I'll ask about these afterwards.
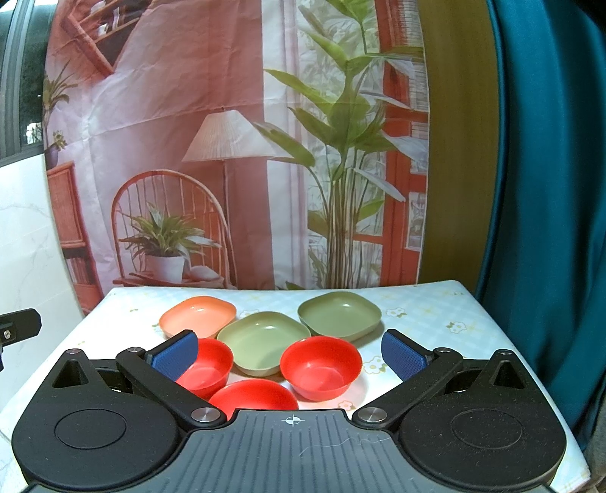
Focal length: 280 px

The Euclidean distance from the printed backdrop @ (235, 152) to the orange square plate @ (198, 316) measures 15.5 inches.
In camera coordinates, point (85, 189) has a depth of 28.4 inches.
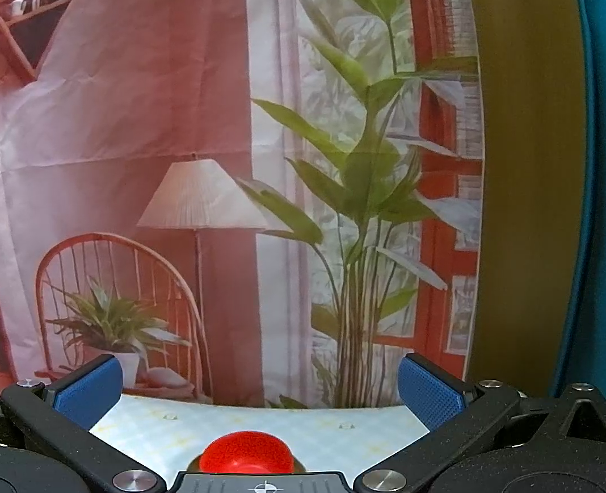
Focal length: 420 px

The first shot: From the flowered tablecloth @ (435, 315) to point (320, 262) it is 12.7 inches.
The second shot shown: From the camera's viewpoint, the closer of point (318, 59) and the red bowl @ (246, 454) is the red bowl @ (246, 454).
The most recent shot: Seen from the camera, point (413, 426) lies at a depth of 25.9 inches.
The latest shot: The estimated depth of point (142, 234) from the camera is 29.6 inches.
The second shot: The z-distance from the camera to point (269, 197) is 28.0 inches.
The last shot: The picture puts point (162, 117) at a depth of 27.4 inches.
